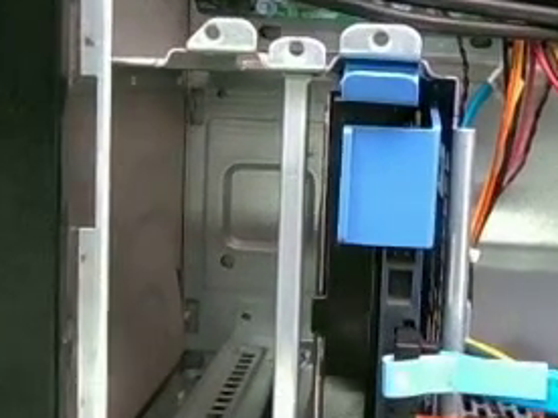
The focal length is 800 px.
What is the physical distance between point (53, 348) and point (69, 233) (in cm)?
2.4

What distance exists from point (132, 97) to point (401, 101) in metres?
0.118

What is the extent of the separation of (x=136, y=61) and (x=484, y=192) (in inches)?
4.97

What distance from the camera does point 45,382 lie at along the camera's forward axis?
6.75 inches

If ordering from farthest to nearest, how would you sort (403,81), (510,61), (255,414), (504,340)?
(504,340) → (255,414) → (510,61) → (403,81)

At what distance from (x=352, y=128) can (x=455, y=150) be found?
0.98 inches

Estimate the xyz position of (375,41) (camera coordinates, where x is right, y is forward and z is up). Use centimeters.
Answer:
(2.0, 16.7, 3.6)

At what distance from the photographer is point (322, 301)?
181mm

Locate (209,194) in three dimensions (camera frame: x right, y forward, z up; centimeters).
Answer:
(-2.8, 33.4, 0.6)

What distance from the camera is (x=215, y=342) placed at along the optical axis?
342mm

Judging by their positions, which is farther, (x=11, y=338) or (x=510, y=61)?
(x=510, y=61)

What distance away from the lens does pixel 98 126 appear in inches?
6.67

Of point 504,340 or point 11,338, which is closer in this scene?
point 11,338

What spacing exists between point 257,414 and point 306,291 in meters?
0.097

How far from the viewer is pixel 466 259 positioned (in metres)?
0.182

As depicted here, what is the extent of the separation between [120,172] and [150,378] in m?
0.078

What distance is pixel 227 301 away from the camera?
0.340 m

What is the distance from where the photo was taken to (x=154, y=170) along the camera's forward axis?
290mm

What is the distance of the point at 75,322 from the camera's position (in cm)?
17.5

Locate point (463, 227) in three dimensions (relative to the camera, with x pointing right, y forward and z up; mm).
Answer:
(42, 180, -4)

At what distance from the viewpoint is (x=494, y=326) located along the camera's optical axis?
331 millimetres

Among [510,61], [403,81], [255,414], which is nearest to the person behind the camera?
[403,81]
